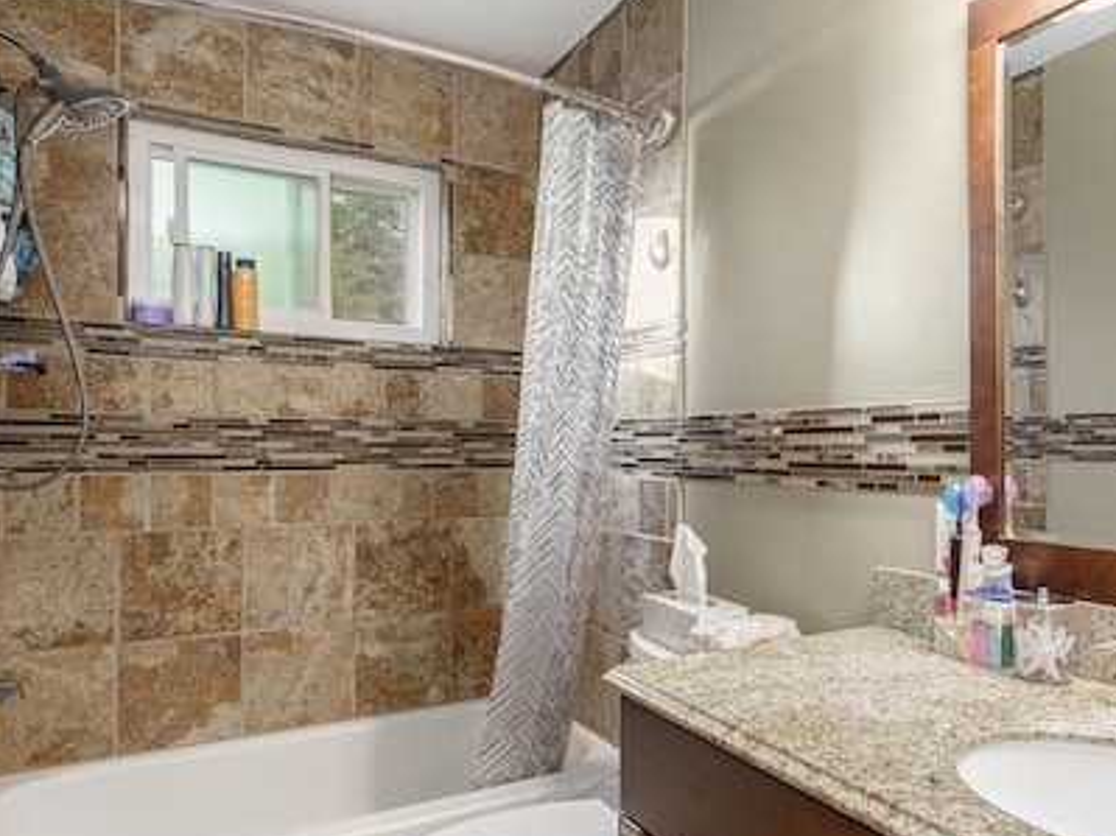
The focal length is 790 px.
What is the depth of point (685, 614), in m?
1.745
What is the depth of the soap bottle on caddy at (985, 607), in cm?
114.2
